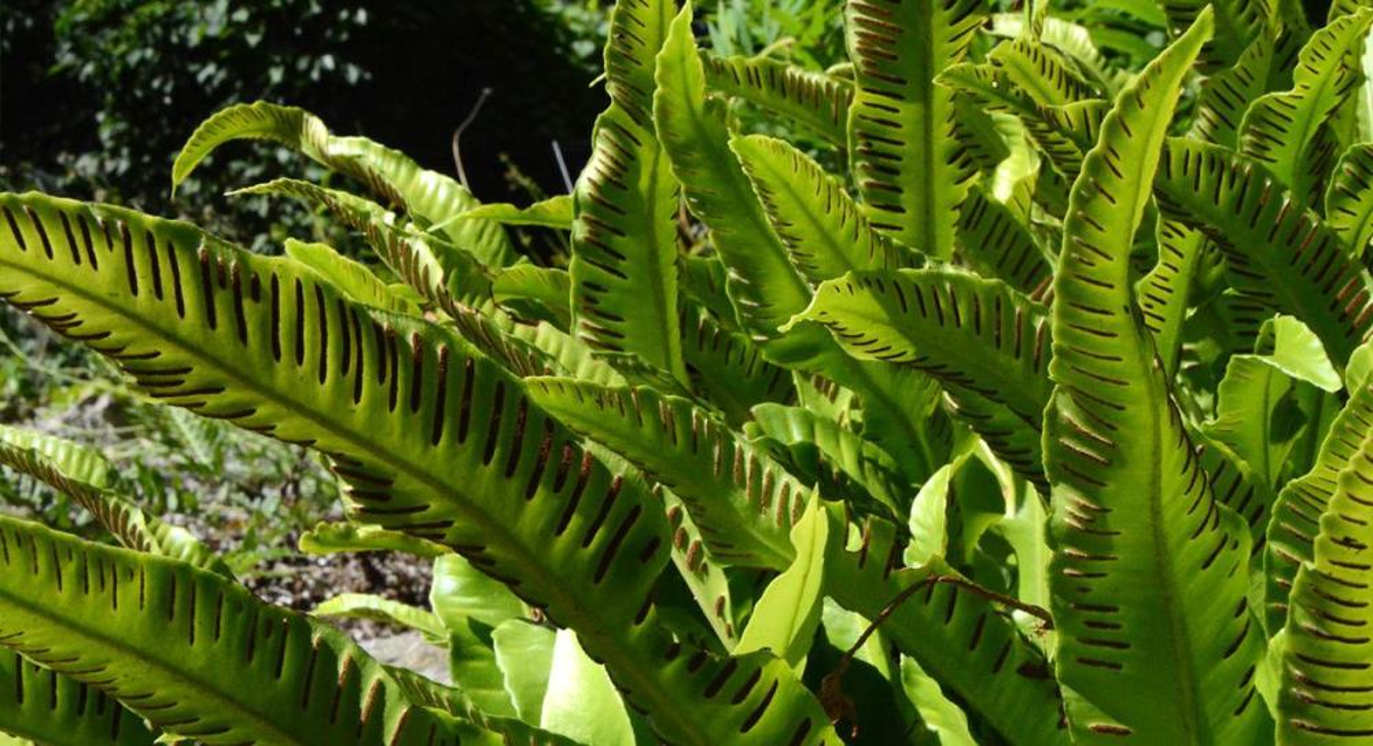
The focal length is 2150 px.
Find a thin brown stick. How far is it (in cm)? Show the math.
Position in the image: (886, 613)
Edge pixels: (820, 687), (1004, 594)
Size in pixels = √((1004 - 820)² + (687 - 594)²) = 206 px
Real size ≈ 7.7 cm
Depth = focal length × real size / size in pixels = 2150 × 7.7 / 206 = 80.4 cm
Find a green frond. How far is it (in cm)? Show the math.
Position in the image: (356, 165)
Edge pixels: (210, 118), (510, 242)
Size in pixels = √((510 - 210)² + (242 - 118)²) = 325 px
Real size ≈ 17.6 cm
Depth = focal length × real size / size in pixels = 2150 × 17.6 / 325 = 116.4 cm
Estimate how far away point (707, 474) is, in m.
0.848
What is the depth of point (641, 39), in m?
0.941
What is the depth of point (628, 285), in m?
0.975
